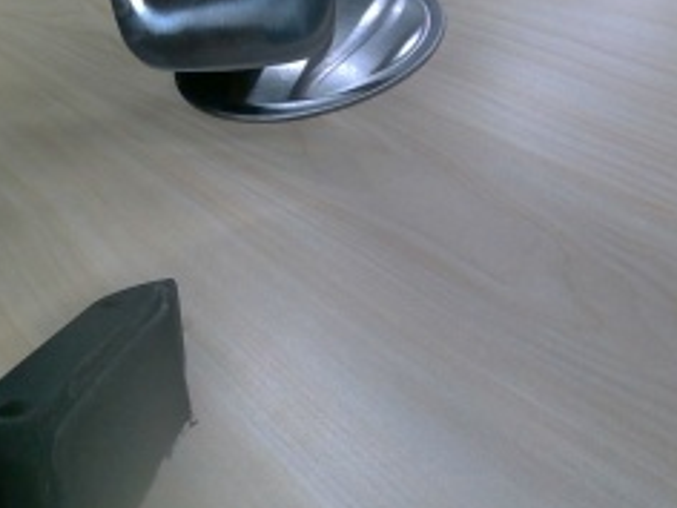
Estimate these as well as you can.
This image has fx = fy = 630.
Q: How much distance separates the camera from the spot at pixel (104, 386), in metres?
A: Roughly 0.073 metres from the viewpoint.
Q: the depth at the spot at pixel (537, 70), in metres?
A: Somewhere near 0.281 metres.
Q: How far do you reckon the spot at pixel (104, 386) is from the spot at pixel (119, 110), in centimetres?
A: Looks like 29.0 centimetres.
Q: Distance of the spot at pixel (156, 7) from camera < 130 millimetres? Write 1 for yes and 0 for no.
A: 0
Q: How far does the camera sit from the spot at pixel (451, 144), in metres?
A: About 0.257 metres from the camera.
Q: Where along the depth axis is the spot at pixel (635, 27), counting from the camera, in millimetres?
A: Its depth is about 289 millimetres.
